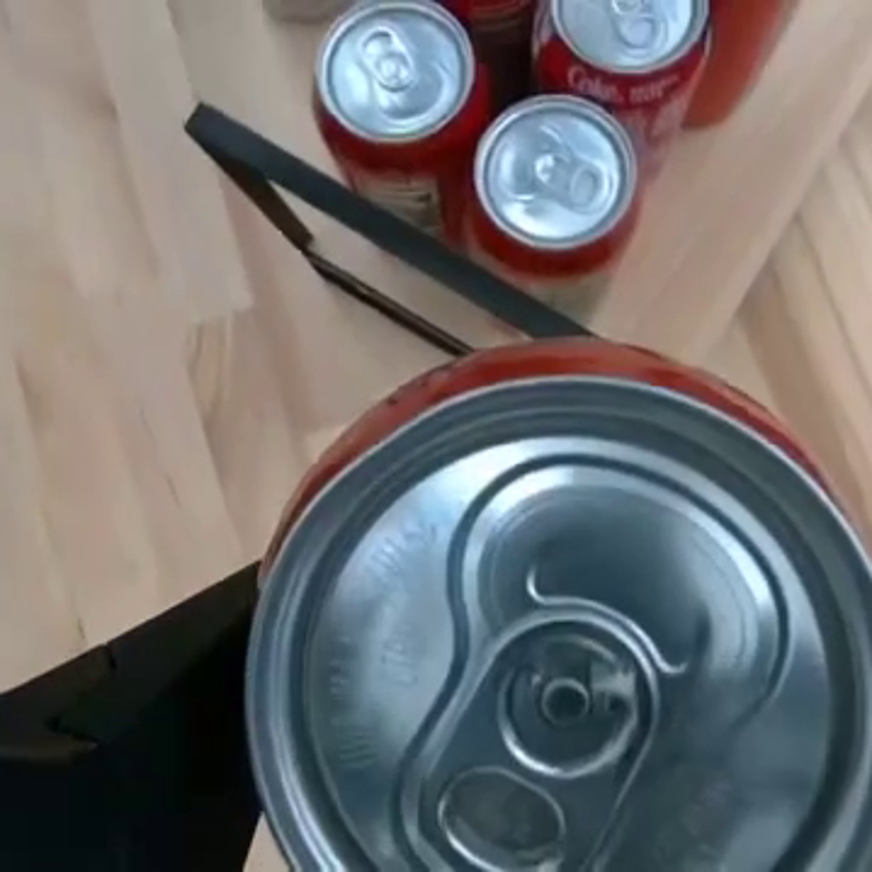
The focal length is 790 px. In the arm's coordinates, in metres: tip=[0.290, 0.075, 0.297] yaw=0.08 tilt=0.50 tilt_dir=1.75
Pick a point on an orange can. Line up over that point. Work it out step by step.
Orange can: at (574, 642)
Spot straight below the gripper: (567, 574)
Gap right in the image ≈ 0.000 m
Gap up in the image ≈ -0.005 m
Image right, in the arm's axes = (cos(yaw), sin(yaw)) = (cos(0.08), sin(0.08)) = (0.997, 0.080)
Image up, in the arm's axes = (-sin(yaw), cos(yaw)) = (-0.080, 0.997)
Move = gap right · image right + gap up · image up = 0.000 · (0.997, 0.080) + (-0.005) · (-0.080, 0.997) = (0.000, -0.005) m
Goal = tip + move = (0.290, 0.075) + (0.000, -0.005) = (0.290, 0.070) m
Distance to move = √(0.000² + (-0.005)²) = 0.005 m
Lined up before moving (within 0.02 m)? 0.005 < 0.02, so yes
